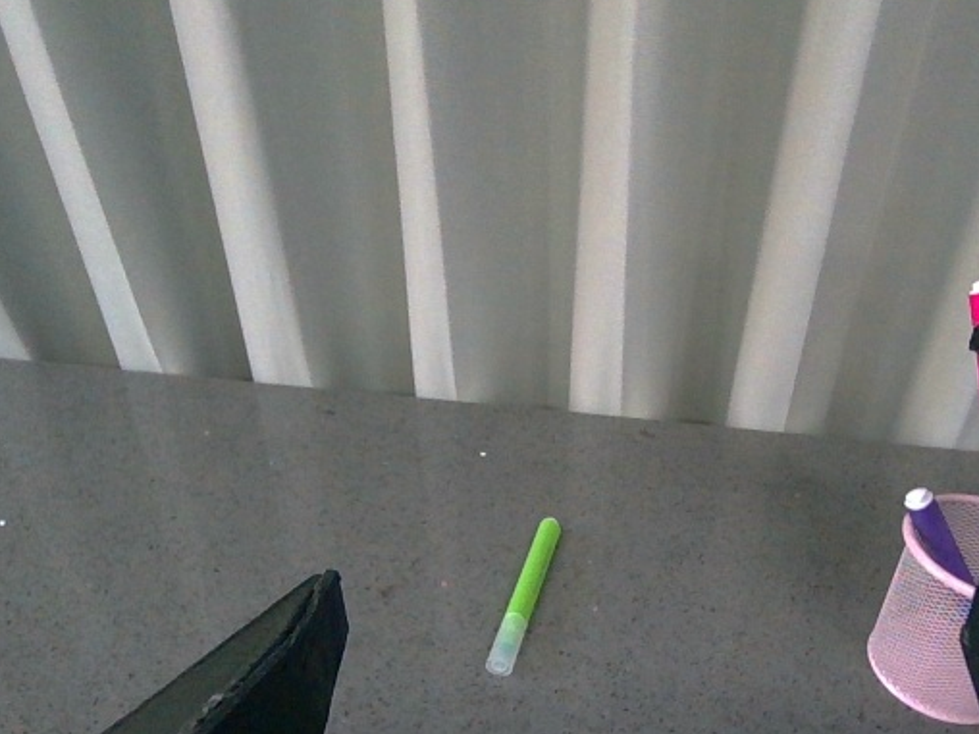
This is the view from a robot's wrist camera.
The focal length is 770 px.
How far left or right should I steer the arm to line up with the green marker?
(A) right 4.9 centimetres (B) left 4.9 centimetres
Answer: (B) left 4.9 centimetres
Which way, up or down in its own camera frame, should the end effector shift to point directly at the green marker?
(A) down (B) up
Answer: (A) down
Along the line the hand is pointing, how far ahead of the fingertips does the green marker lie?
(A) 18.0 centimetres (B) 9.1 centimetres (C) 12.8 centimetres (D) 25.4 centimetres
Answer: (D) 25.4 centimetres
